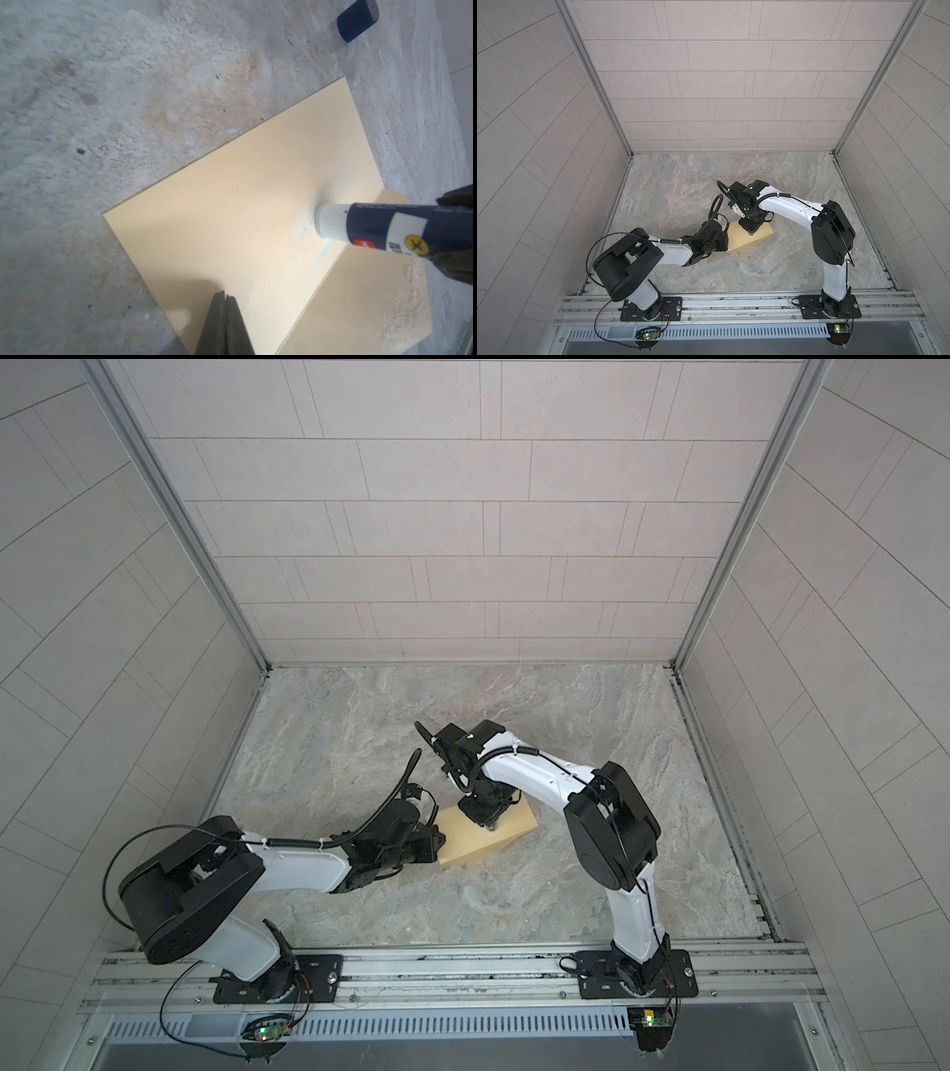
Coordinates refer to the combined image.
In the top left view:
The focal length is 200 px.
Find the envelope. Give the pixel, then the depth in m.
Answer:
(239, 215), 0.109 m

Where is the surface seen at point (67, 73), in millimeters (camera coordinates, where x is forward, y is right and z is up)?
(75, -67, 38)

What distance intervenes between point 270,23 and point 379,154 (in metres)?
0.17

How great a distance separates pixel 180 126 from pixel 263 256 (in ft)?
0.27

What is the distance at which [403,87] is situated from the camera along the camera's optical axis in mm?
290

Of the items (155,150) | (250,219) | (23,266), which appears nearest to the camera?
(23,266)

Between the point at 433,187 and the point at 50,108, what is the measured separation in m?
0.42

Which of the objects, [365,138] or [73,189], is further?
[365,138]

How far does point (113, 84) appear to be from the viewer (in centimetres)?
8.4

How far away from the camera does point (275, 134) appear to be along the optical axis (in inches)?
5.37

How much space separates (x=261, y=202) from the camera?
0.12m

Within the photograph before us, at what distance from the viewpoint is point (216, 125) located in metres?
0.11

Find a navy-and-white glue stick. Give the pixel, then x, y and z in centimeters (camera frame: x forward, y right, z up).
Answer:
(377, 225), at (11.4, 7.7, -2.5)

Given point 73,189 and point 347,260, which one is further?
point 347,260

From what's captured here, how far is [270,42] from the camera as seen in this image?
5.81 inches

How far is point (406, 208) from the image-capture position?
4.35 inches

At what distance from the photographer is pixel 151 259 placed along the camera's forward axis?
3.18 inches

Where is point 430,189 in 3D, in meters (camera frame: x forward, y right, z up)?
(0.298, 0.268, -0.017)

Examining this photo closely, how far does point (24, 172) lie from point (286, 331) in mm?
145
